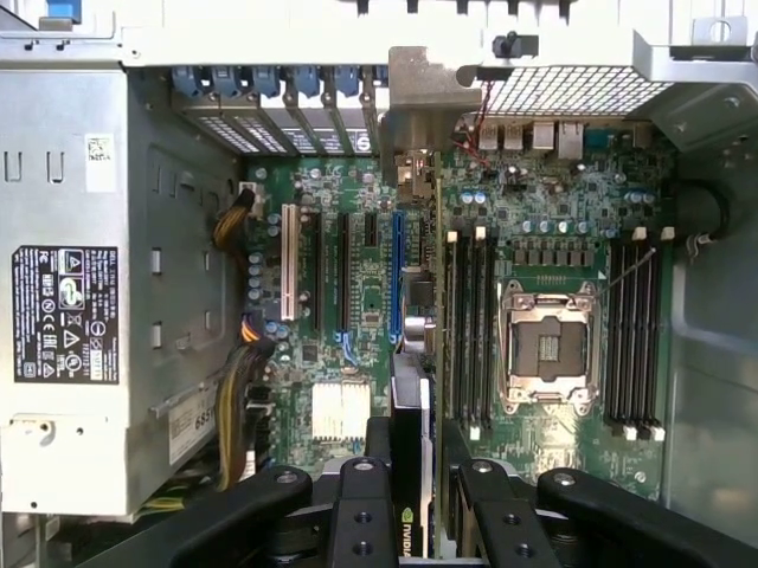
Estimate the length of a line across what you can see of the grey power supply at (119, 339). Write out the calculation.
Physical size ≈ 20.7 cm
Opposite edges: (119, 71), (119, 514)
Size in the image = 514 - 71 = 443 px
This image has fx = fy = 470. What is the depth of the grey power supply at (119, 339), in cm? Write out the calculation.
Depth = focal length * physical size / size in the image = 470 * 20.7 / 443 = 22.0 cm
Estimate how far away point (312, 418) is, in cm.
36.3
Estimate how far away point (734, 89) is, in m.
0.22
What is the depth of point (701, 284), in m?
0.32
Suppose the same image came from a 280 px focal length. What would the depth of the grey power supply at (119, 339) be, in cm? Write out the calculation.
Depth = focal length * physical size / size in the image = 280 * 20.7 / 443 = 13.1 cm
